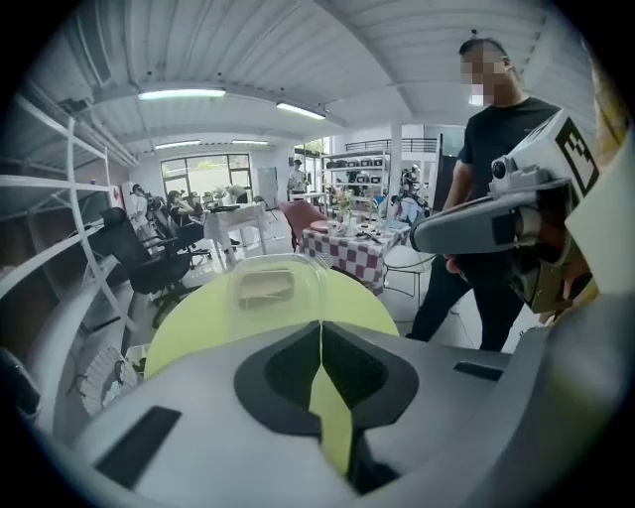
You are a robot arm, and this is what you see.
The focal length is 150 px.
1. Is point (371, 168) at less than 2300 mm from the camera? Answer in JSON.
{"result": false}
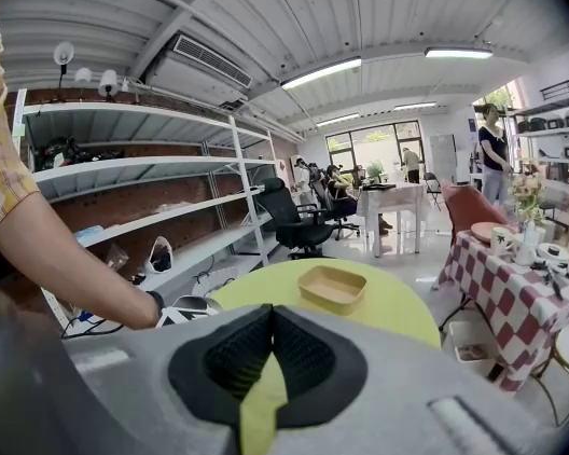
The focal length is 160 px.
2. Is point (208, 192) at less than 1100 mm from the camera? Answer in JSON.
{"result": false}
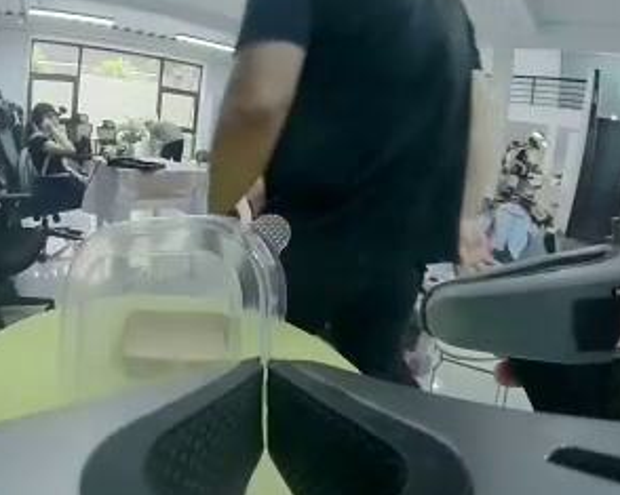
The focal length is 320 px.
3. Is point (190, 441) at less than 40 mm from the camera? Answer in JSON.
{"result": false}
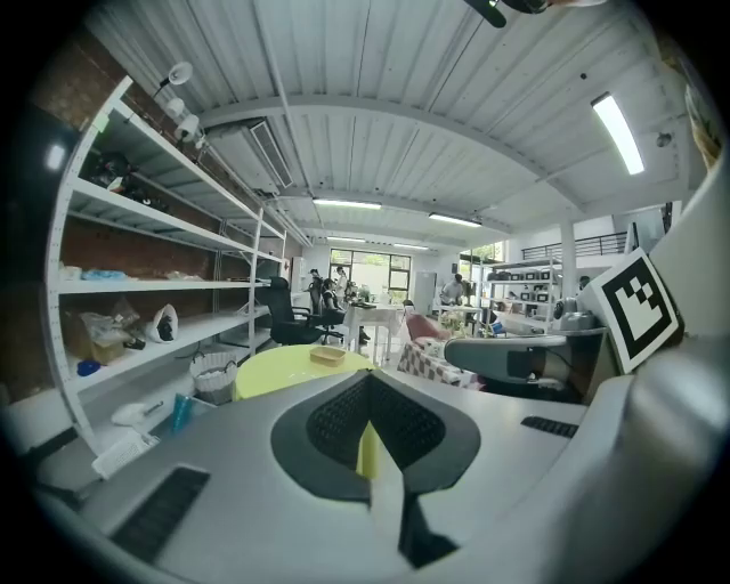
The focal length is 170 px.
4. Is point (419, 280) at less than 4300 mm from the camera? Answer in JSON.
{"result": false}
